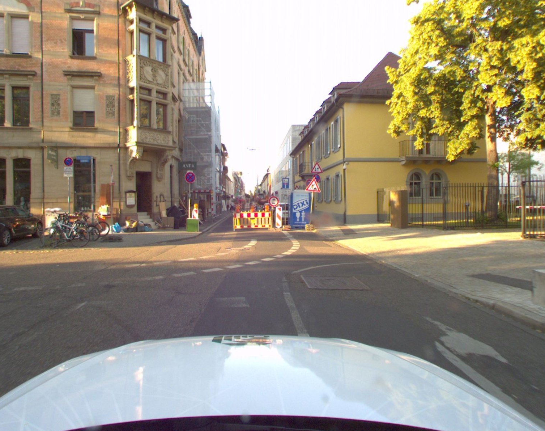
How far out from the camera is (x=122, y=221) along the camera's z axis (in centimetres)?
1800

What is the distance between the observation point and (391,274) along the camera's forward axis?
7935 mm

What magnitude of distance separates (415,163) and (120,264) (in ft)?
66.7

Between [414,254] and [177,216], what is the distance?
13.6 meters

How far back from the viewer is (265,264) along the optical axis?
28.8 ft

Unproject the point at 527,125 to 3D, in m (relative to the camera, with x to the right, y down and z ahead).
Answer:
(11.93, -4.26, 17.84)

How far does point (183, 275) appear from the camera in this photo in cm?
723

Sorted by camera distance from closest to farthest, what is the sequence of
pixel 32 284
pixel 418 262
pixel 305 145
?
1. pixel 32 284
2. pixel 418 262
3. pixel 305 145

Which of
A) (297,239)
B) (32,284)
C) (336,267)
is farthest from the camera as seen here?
(297,239)

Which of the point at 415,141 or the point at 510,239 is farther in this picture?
the point at 415,141

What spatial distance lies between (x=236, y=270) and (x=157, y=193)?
13569mm

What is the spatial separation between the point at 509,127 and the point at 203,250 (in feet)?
64.5

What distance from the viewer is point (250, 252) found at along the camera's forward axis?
10.8m

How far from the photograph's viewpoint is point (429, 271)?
837cm

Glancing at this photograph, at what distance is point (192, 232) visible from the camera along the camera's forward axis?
18225 mm

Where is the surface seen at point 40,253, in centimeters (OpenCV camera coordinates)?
(-766, 126, 1088)

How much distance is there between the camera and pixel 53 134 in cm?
1711

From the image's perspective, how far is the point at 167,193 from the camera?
20551mm

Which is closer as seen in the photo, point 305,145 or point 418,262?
point 418,262

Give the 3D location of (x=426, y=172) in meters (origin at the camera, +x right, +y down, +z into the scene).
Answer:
(9.86, -2.80, 23.85)

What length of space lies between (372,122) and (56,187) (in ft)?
62.2

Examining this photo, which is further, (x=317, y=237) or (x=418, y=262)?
(x=317, y=237)

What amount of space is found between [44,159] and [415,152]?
21922mm
